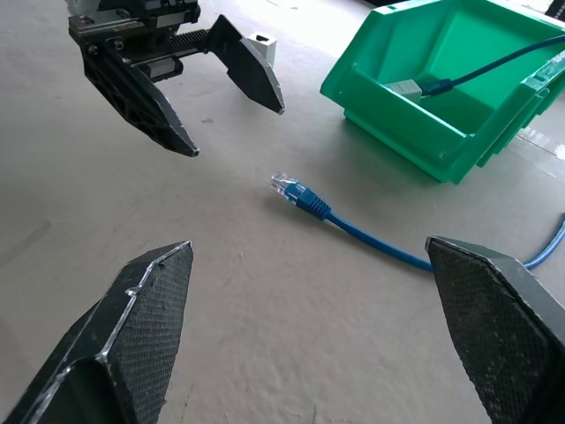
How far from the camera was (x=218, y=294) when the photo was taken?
175 millimetres

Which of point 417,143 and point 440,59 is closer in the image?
point 417,143

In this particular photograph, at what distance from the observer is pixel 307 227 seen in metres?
0.210

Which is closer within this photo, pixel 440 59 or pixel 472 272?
pixel 472 272

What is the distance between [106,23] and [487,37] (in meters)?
0.308

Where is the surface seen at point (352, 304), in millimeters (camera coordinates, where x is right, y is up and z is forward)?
(39, -48, 180)

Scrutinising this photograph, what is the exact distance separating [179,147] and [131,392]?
0.481ft

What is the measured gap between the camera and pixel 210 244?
7.64 inches

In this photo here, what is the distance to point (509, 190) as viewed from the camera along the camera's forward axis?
0.253 meters

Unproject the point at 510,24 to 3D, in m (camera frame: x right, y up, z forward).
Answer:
(0.197, 0.159, 0.291)

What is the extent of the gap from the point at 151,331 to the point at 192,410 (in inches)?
3.51

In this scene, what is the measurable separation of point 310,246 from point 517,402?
142 mm

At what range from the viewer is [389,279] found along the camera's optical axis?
19.3 cm

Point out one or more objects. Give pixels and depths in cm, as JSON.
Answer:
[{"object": "white coupler", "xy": [406, 87], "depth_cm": 29.2}]

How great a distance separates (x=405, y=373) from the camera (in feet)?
0.524

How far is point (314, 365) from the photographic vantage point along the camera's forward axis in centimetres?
15.8

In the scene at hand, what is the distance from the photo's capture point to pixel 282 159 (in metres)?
0.248

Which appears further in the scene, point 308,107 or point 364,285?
point 308,107
